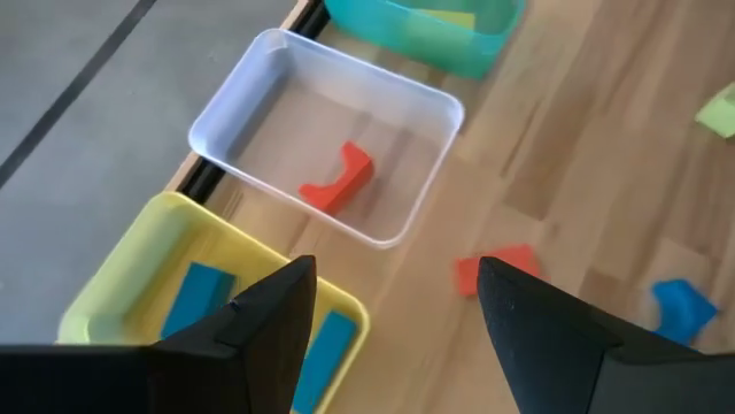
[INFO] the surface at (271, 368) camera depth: 7 cm
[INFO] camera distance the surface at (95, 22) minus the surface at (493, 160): 124 cm
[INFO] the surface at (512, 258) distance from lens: 29 cm
